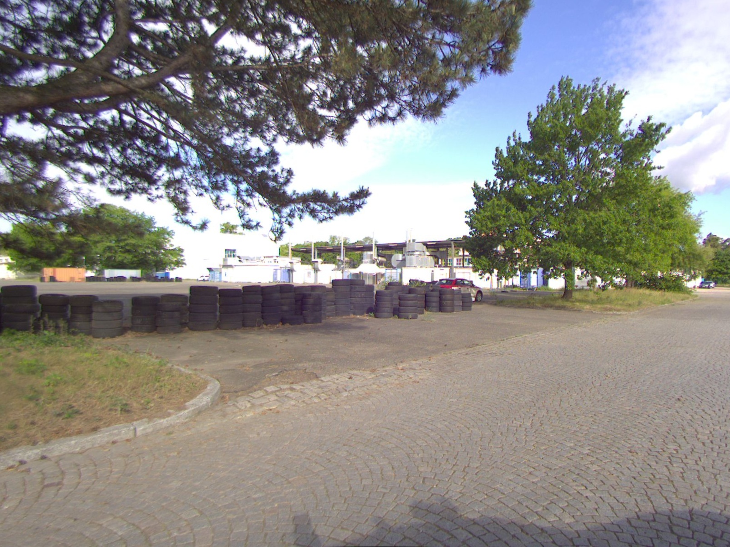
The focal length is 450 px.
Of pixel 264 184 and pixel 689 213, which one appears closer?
pixel 264 184

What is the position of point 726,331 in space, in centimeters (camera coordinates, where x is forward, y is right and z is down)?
(1213, 1007, 155)

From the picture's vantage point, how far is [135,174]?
12.2 meters

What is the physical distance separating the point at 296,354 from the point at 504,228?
18056 millimetres

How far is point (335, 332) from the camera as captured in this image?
1113 centimetres

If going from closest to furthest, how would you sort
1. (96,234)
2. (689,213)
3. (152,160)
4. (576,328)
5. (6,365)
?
(6,365)
(96,234)
(576,328)
(152,160)
(689,213)

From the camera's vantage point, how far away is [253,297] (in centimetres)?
1320

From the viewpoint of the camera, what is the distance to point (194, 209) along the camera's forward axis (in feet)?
27.7

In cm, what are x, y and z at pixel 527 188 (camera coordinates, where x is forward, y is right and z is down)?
(2263, 826, -418)

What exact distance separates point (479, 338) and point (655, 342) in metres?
4.03

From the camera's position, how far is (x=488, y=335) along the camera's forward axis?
11.0 m

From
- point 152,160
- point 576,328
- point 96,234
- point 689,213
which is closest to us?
point 96,234

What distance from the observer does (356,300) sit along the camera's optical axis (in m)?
16.6

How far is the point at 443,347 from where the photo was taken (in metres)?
9.36

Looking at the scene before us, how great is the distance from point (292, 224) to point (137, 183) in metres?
5.84

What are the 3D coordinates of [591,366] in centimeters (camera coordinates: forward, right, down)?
(736, 378, 150)

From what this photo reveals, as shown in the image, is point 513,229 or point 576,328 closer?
point 576,328

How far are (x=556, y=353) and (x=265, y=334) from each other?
21.2 ft

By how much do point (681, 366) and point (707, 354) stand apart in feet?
5.87

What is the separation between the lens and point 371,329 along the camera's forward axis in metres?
11.8

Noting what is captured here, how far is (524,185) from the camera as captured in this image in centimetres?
2249

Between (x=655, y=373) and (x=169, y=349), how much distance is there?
27.6 feet

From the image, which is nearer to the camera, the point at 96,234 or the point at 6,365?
the point at 6,365
